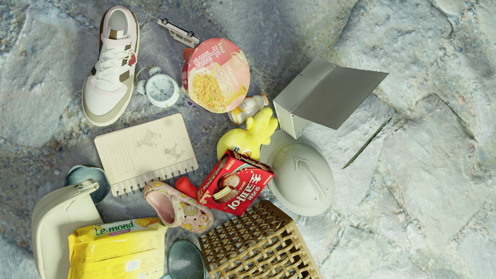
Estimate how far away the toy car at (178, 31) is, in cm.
90.3
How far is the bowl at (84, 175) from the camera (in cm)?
85.8
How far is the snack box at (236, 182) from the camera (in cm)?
89.0
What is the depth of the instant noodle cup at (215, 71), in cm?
88.2
